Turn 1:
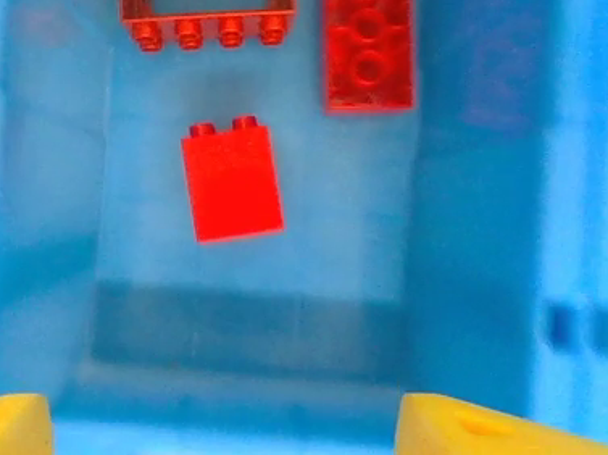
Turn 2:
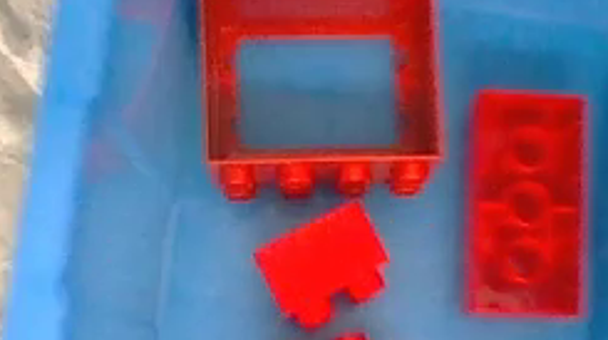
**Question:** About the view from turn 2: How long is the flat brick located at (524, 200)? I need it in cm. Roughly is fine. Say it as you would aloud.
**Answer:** six centimetres

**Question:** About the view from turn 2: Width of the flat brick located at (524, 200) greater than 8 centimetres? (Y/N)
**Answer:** N

